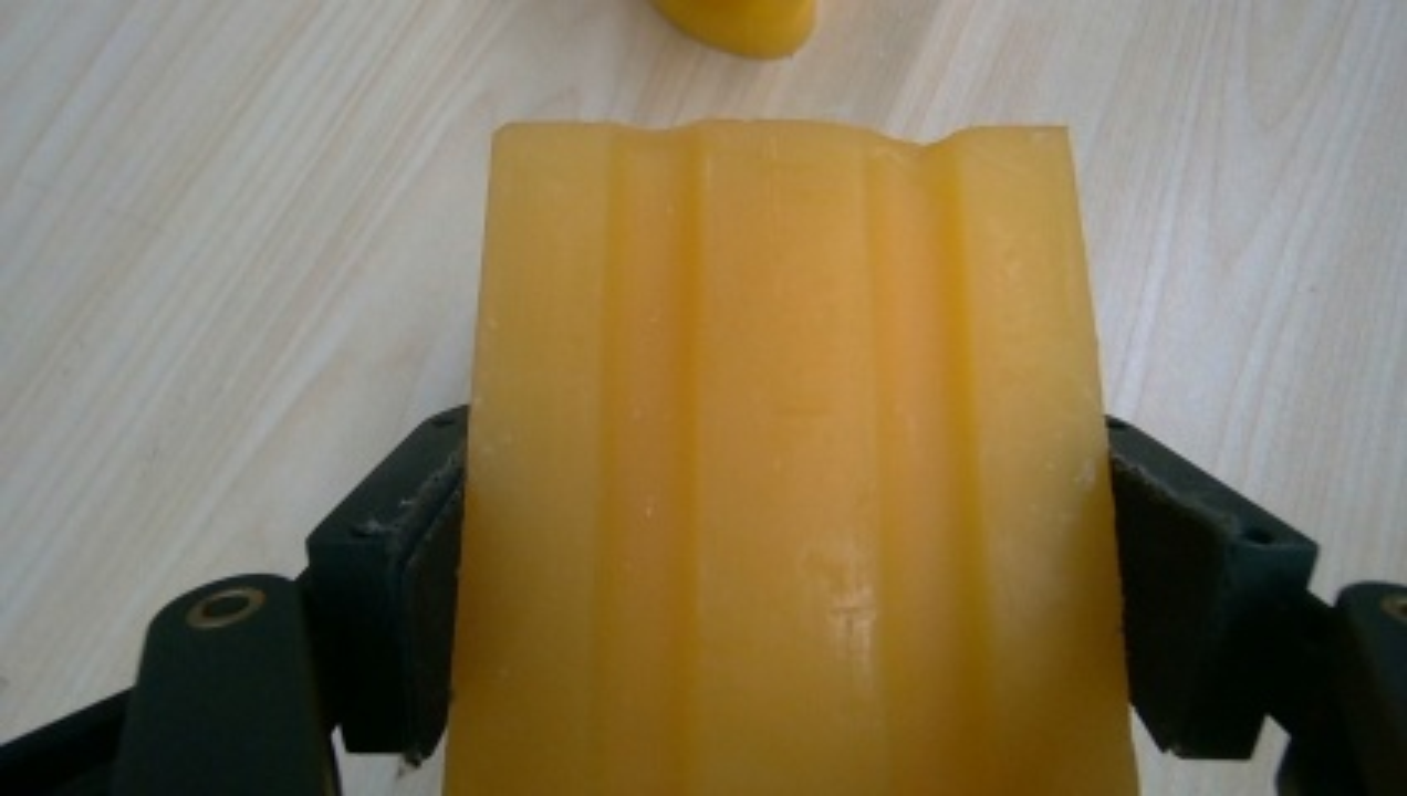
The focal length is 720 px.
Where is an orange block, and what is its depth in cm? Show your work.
Position in the image: (781, 462)
Opposite edges: (472, 457), (1106, 457)
Apparent size = 1106 − 472 = 634 px
Real size ≈ 6.7 cm
Depth = focal length × real size / apparent size = 720 × 6.7 / 634 = 7.6 cm
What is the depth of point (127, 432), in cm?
17.2
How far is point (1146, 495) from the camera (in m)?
0.073
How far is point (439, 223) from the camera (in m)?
0.183
